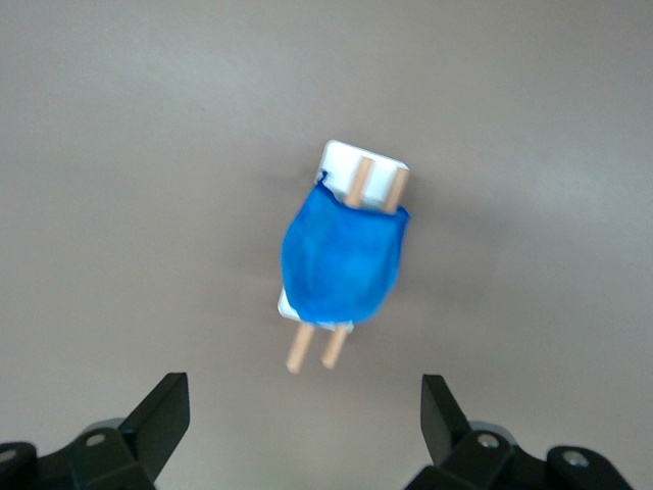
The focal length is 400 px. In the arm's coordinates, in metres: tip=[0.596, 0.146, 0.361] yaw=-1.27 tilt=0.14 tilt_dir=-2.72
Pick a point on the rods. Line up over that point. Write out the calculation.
Rods: at (300, 349)
Where the gripper would land: (315, 251)
Gap right in the picture ≈ -0.019 m
Gap up in the picture ≈ -0.105 m
Picture right, in the arm's axes = (cos(yaw), sin(yaw)) = (cos(-1.27), sin(-1.27)) = (0.296, -0.955)
Picture up, in the arm's axes = (-sin(yaw), cos(yaw)) = (0.955, 0.296)
Move = gap right × picture right + gap up × picture up = -0.019 × (0.296, -0.955) + (-0.105) × (0.955, 0.296) = (-0.106, -0.013) m
Goal = tip + move = (0.596, 0.146) + (-0.106, -0.013) = (0.490, 0.133) m
Distance to move = √((-0.106)² + (-0.013)²) = 0.107 m
Lined up before moving (within 0.02 m)? 0.107 ≥ 0.02, so no
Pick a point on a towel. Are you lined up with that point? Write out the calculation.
Towel: at (341, 260)
Where the gripper would land: (315, 251)
Gap right in the picture ≈ 0.027 m
Gap up in the picture ≈ -0.005 m
Picture right, in the arm's axes = (cos(yaw), sin(yaw)) = (cos(-1.27), sin(-1.27)) = (0.296, -0.955)
Picture up, in the arm's axes = (-sin(yaw), cos(yaw)) = (0.955, 0.296)
Move = gap right × picture right + gap up × picture up = 0.027 × (0.296, -0.955) + (-0.005) × (0.955, 0.296) = (0.003, -0.027) m
Goal = tip + move = (0.596, 0.146) + (0.003, -0.027) = (0.599, 0.119) m
Distance to move = √(0.003² + (-0.027)²) = 0.027 m
Lined up (within 0.02 m)? 0.027 ≥ 0.02, so no
